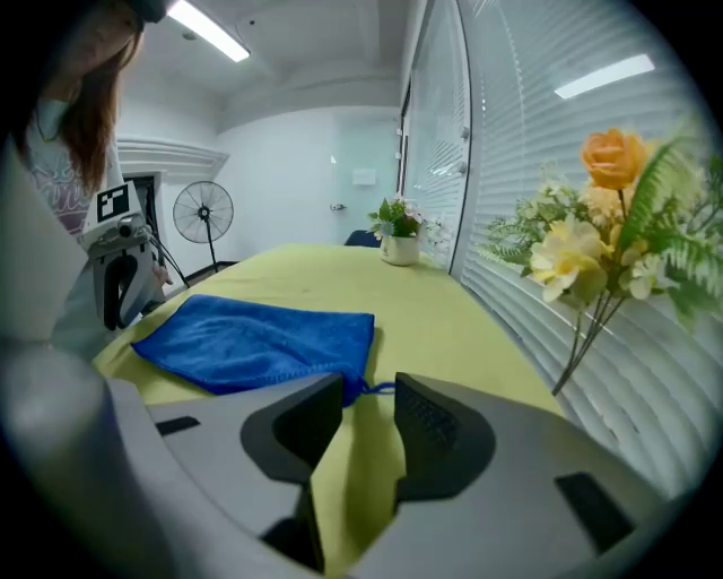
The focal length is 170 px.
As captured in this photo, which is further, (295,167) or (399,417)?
(295,167)

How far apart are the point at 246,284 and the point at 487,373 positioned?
421mm

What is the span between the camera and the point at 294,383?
8.1 centimetres

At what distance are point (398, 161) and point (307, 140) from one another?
1289 millimetres

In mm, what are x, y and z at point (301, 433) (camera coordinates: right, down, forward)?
(-29, 66, 62)

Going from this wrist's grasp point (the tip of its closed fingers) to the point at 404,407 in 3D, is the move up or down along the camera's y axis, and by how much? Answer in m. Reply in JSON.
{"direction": "down", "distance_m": 0.019}

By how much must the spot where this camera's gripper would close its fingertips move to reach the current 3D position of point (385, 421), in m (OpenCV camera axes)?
(0.023, 0.048, 0.005)

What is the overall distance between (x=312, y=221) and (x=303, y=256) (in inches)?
82.58

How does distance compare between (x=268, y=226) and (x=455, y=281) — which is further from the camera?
(x=268, y=226)

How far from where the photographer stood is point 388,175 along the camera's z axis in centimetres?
203.1

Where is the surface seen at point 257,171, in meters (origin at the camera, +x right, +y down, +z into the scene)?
(-1.656, -1.804, 2.072)

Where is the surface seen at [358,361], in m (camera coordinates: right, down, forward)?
(-0.006, 0.069, 0.155)

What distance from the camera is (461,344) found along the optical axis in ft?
0.63

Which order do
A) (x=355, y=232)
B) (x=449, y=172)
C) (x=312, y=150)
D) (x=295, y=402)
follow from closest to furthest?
(x=295, y=402), (x=449, y=172), (x=355, y=232), (x=312, y=150)

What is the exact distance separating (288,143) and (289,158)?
0.25 m

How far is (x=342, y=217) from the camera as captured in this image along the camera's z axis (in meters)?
2.30

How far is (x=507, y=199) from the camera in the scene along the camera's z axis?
23.0 centimetres

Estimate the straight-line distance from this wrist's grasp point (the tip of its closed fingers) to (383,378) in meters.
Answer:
0.06

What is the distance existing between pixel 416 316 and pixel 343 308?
4.32 inches

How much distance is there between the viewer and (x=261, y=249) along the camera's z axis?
2554 millimetres

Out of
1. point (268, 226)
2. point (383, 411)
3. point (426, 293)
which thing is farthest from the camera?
point (268, 226)

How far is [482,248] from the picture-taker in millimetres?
204

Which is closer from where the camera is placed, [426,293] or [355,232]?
[426,293]

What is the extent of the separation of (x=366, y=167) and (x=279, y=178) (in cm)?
127.7

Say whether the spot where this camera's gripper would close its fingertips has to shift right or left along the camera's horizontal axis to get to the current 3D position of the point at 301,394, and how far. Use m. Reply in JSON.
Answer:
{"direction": "left", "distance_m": 0.024}

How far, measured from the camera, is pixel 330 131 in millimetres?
1820

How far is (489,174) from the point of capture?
0.27m
